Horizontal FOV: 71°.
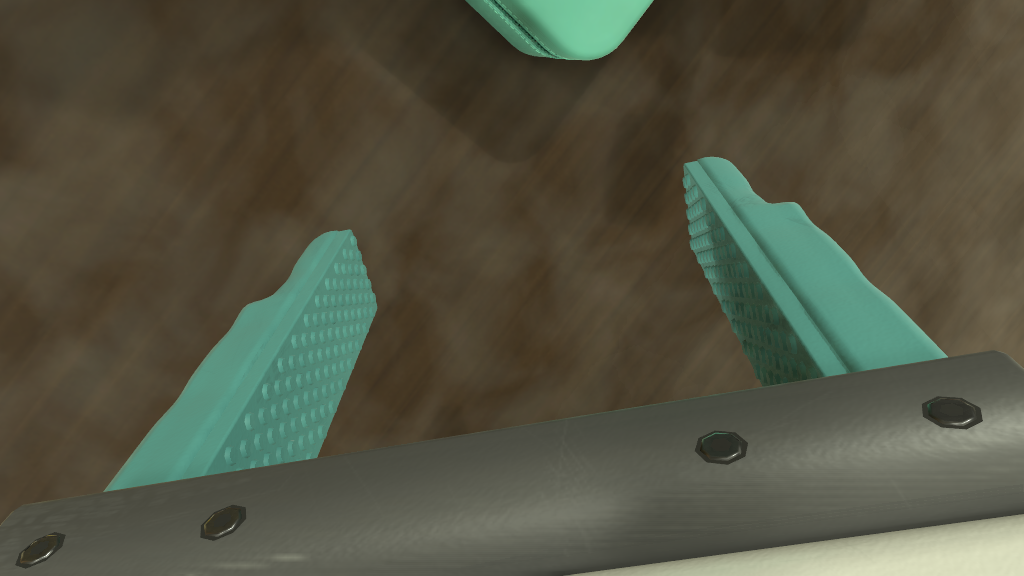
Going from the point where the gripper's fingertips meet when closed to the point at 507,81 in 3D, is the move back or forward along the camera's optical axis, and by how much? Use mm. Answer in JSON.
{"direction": "forward", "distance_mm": 102}

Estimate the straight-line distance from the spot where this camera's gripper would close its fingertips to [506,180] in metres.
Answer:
0.120

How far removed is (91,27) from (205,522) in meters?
0.220

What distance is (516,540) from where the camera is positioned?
62 mm

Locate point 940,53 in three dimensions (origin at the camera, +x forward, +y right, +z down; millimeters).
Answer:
(362, 217, -119)

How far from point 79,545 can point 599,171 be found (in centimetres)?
26.6

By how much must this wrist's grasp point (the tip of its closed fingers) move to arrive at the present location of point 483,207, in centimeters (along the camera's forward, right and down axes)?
(11.6, -1.5, -2.1)

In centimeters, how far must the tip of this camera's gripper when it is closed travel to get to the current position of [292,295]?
6.2

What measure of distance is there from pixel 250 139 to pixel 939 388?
244 millimetres

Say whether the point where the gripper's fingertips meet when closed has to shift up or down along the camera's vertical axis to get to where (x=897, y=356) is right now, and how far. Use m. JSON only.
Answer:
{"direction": "down", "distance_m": 0.021}

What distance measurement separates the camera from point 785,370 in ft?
0.354

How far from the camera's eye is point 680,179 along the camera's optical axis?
0.331 metres

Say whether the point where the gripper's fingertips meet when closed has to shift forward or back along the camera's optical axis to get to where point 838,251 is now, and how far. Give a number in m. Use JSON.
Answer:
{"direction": "back", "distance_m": 0.067}

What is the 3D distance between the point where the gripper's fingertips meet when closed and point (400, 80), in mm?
118

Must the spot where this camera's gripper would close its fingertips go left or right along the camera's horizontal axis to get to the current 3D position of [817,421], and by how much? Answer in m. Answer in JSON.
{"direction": "right", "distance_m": 0.026}

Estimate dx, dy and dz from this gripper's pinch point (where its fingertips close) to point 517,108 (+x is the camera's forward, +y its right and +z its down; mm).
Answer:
(107, 0, -61)

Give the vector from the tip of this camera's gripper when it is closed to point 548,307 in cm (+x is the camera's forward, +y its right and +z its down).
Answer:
(14.3, 1.4, 2.2)

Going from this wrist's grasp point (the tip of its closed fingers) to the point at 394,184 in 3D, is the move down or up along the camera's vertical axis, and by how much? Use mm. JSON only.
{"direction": "up", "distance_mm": 28}

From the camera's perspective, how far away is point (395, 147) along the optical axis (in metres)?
0.280

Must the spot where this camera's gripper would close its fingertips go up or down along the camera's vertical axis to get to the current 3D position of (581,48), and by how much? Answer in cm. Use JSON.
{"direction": "up", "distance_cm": 6.8}
